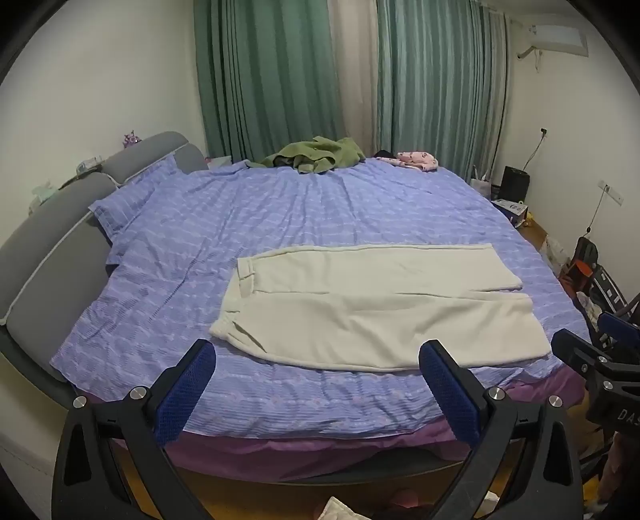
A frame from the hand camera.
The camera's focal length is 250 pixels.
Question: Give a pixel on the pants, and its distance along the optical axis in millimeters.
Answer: (372, 308), 597 mm

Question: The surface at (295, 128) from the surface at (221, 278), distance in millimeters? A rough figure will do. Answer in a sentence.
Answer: distance from the surface at (295, 128) to the surface at (221, 278) is roughly 2045 mm

